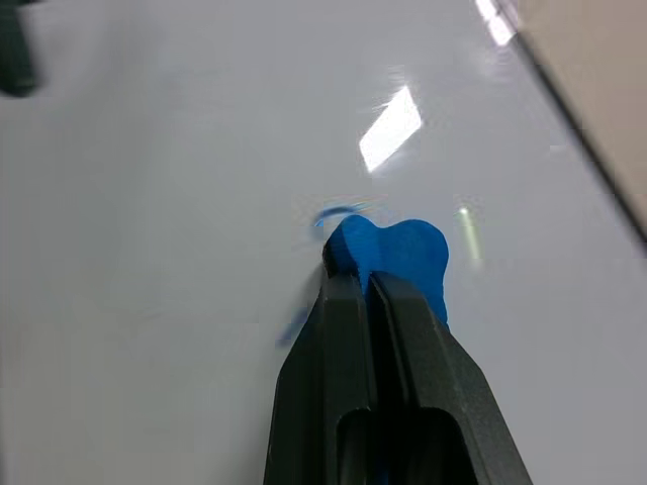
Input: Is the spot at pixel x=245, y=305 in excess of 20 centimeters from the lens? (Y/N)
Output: N
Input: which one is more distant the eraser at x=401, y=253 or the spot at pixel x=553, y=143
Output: the spot at pixel x=553, y=143
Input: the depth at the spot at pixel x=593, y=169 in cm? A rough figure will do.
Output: around 13 centimeters
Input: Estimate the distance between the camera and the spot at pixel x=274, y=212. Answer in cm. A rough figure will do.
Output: around 12 centimeters
